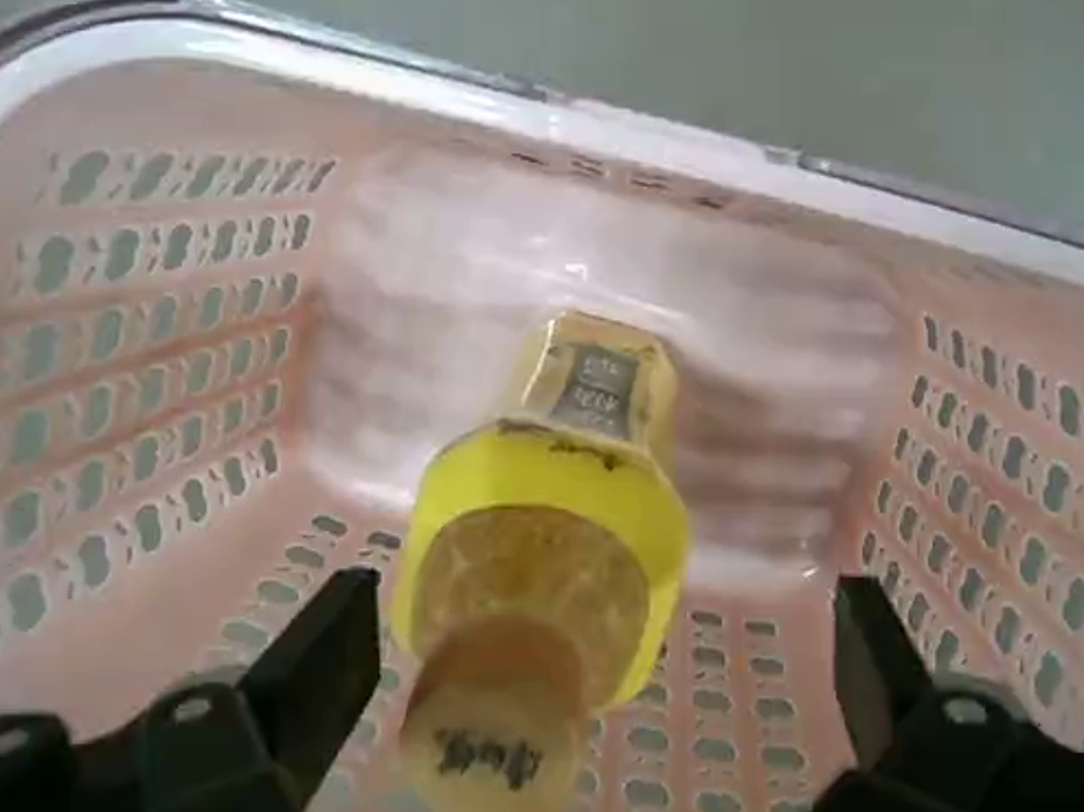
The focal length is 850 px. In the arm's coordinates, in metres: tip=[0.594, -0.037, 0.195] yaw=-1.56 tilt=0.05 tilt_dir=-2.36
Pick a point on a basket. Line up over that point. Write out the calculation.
Basket: pixel (260, 244)
Spot straight below the gripper: (611, 577)
Error right in the image ~ -0.123 m
Error up in the image ~ 0.053 m
Image right, in the arm's axes = (cos(yaw), sin(yaw)) = (cos(-1.56), sin(-1.56)) = (0.011, -1.000)
Image up, in the arm's axes = (-sin(yaw), cos(yaw)) = (1.000, 0.011)
Move = error right * image right + error up * image up = -0.123 * (0.011, -1.000) + 0.053 * (1.000, 0.011) = (0.052, 0.124) m
Goal = tip + move = (0.594, -0.037) + (0.052, 0.124) = (0.646, 0.087) m
Distance to move = sqrt(0.052**2 + 0.124**2) = 0.134 m
Lined up before moving (within 0.02 m)? 0.134 >= 0.02, so no
